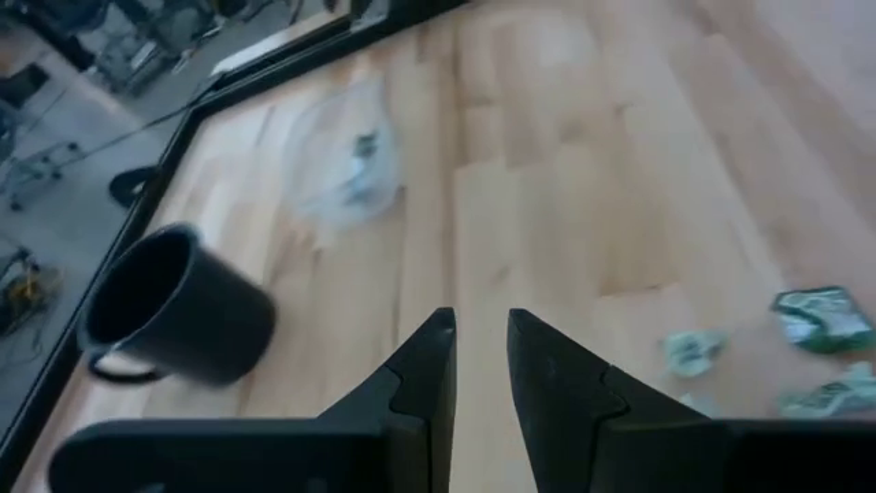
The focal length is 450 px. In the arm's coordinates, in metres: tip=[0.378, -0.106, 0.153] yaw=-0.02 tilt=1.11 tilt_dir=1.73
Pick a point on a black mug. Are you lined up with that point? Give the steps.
Black mug: pixel (178, 314)
Spot straight below the gripper: (567, 480)
Error right in the image ~ -0.216 m
Error up in the image ~ 0.097 m
Image right, in the arm's axes = (cos(yaw), sin(yaw)) = (cos(-0.02), sin(-0.02)) = (1.000, -0.020)
Image up, in the arm's axes = (-sin(yaw), cos(yaw)) = (0.020, 1.000)
Move = error right * image right + error up * image up = -0.216 * (1.000, -0.020) + 0.097 * (0.020, 1.000) = (-0.214, 0.101) m
Goal = tip + move = (0.378, -0.106) + (-0.214, 0.101) = (0.164, -0.005) m
Length of the move = sqrt((-0.214)**2 + 0.101**2) = 0.237 m
Lined up (within 0.02 m)? 0.237 >= 0.02, so no
